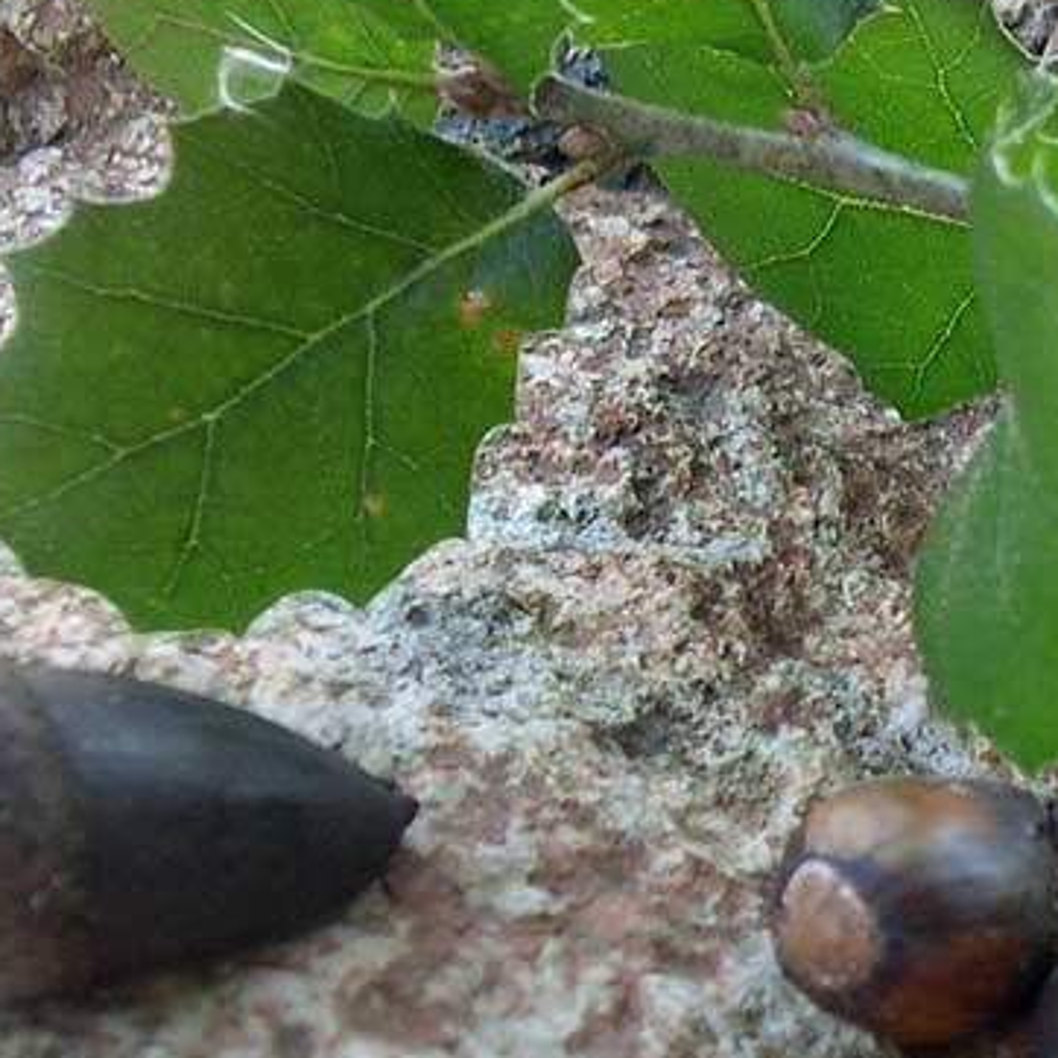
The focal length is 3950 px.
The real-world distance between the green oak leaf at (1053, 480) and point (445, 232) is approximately 1.6 in.
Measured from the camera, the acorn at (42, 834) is 7.6 in away.
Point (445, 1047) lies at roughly 7.9 in from the camera.
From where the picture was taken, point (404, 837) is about 8.4 in away.
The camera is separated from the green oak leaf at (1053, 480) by 7.6 in.
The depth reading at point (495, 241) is 8.5 in.
